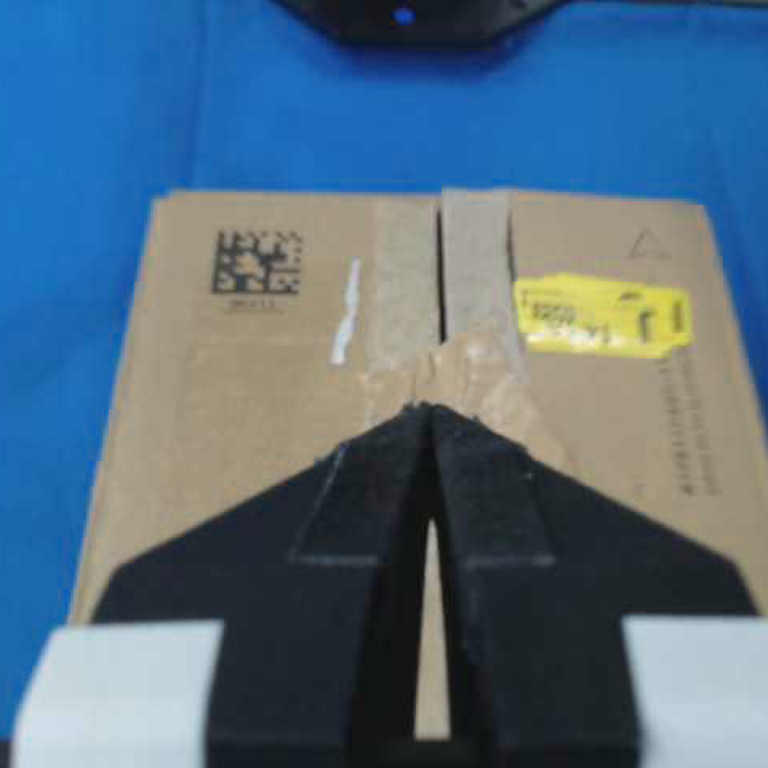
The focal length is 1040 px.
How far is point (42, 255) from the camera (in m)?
0.50
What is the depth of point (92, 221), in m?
0.52
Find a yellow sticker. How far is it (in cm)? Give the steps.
Position in the image: (567, 312)
Opposite edges: (517, 309), (691, 323)
Apparent size = sqrt((691 - 517)**2 + (323 - 309)**2) = 175 px
Actual size ~ 6.1 cm
Distance = focal length * actual size / apparent size = 1040 * 6.1 / 175 = 36.3 cm
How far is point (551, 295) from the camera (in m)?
0.36
